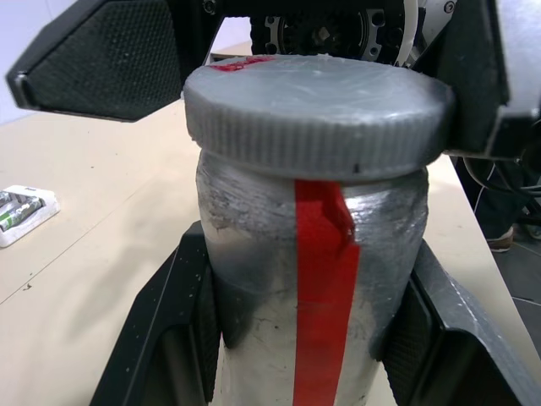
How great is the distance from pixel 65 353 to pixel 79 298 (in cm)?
5.2

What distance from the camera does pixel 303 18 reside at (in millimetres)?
113

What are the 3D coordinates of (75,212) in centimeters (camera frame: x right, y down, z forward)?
(-22.4, 1.1, 38.0)

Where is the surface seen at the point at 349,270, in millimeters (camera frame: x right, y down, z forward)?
(14, 11, 57)

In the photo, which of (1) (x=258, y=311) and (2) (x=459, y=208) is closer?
(1) (x=258, y=311)

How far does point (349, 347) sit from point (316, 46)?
10.3cm

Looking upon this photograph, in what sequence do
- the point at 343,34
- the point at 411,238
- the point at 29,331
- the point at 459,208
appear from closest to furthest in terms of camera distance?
the point at 411,238
the point at 343,34
the point at 29,331
the point at 459,208

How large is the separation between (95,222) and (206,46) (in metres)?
0.325

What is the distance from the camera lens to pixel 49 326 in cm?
25.3

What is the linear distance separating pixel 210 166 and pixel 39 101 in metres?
0.033

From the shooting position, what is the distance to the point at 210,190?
2.37 inches

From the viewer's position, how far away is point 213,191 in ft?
0.196

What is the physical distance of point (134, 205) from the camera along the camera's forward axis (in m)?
0.387

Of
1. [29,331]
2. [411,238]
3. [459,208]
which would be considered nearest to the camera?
[411,238]

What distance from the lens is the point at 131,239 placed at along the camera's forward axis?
1.103 ft

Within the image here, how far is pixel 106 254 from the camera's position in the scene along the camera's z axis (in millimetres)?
319

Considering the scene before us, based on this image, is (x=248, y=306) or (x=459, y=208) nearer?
(x=248, y=306)

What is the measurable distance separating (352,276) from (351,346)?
0.019 metres

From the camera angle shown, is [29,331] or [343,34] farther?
[29,331]

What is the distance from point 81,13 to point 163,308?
0.058 meters

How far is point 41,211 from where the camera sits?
1.146ft

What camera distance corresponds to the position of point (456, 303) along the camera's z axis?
61mm

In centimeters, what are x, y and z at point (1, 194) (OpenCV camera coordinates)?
(-27.7, -0.9, 33.9)
